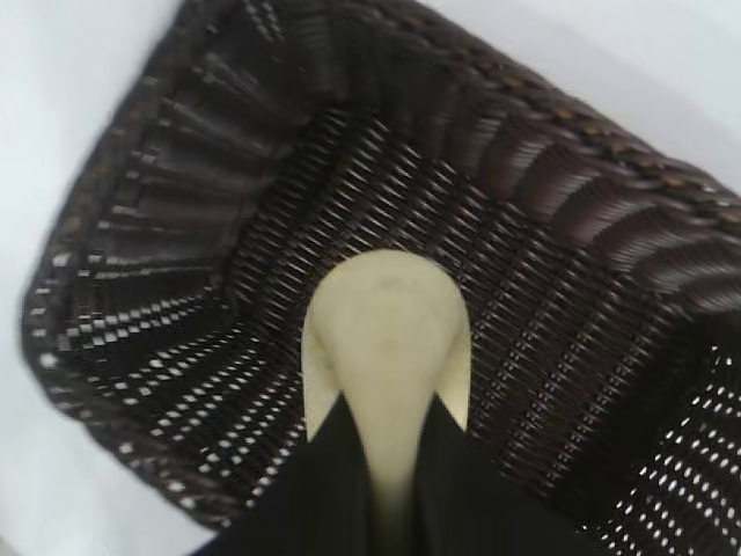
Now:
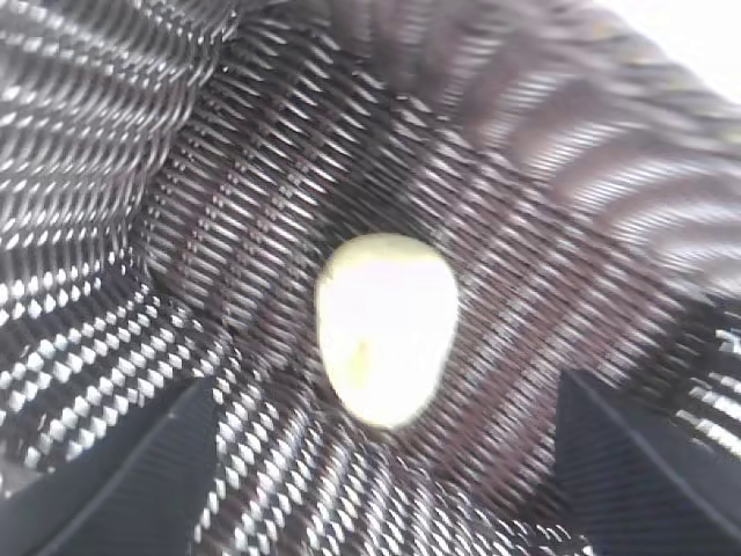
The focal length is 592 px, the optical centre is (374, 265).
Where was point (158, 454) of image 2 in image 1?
on the gripper
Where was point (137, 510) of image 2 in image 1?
on the gripper
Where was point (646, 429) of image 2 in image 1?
on the gripper
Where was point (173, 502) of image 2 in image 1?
on the gripper
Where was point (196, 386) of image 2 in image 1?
on the gripper
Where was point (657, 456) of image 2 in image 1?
on the gripper
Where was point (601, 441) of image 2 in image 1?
on the gripper
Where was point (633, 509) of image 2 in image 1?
on the gripper
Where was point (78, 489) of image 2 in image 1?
on the gripper
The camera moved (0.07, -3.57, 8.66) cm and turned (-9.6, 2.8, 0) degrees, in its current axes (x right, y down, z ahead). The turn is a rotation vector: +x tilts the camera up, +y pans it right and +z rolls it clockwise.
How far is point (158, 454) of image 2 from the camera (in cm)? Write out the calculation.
In image 1: it moves with the camera, so can't triangulate
Depth ≈ 9.1 cm
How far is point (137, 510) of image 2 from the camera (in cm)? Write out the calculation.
In image 1: it moves with the camera, so can't triangulate
Depth ≈ 8.4 cm
